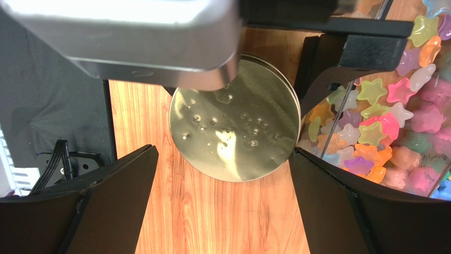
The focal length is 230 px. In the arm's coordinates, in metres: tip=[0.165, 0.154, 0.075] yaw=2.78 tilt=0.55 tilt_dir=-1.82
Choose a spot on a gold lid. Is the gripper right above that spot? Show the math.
Gold lid: at (235, 122)
Spot straight below the gripper: (221, 152)
Error right in the picture: about 0.009 m
Error up in the picture: about 0.022 m
Picture right, in the arm's axes = (cos(yaw), sin(yaw)) = (cos(2.78), sin(2.78)) = (-0.935, 0.354)
Picture up, in the arm's axes = (-sin(yaw), cos(yaw)) = (-0.354, -0.935)
Move = error right * picture right + error up * picture up = 0.009 * (-0.935, 0.354) + 0.022 * (-0.354, -0.935) = (-0.016, -0.017) m
Target = tip + move = (0.165, 0.154) + (-0.016, -0.017) = (0.149, 0.137) m
Length of the move = sqrt((-0.016)^2 + (-0.017)^2) = 0.023 m
Lined up (within 0.02 m)? 0.023 >= 0.02, so no
